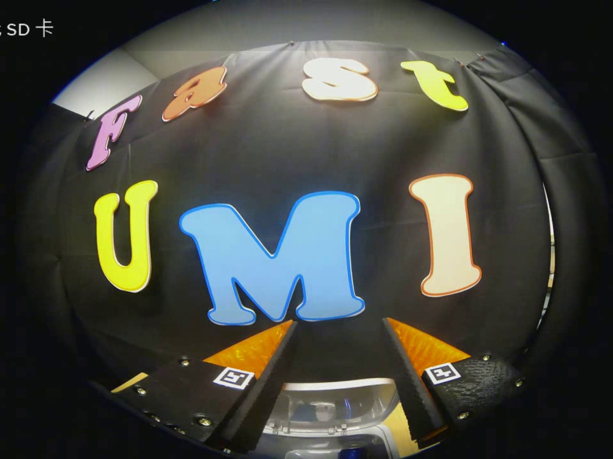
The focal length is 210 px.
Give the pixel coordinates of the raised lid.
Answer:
[336, 398]

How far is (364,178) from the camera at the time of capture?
0.365 meters

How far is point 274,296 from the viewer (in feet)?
1.186

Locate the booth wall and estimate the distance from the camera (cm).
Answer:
[292, 153], 37.0 cm

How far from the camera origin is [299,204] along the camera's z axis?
36.3 centimetres

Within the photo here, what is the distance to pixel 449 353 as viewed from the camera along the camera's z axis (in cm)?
7.0

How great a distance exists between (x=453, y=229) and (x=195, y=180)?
55.3 cm

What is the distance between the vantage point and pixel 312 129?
371mm

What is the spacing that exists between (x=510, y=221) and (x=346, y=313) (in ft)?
1.586

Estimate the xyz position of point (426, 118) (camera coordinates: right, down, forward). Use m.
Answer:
(0.270, -0.308, 0.359)

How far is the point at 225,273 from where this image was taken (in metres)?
0.363

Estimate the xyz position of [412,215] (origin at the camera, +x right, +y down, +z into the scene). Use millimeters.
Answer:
(204, -32, 360)

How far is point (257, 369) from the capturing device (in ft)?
0.259

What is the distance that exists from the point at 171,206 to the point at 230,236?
169 millimetres

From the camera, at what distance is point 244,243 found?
36.2cm

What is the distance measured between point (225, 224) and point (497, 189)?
630mm
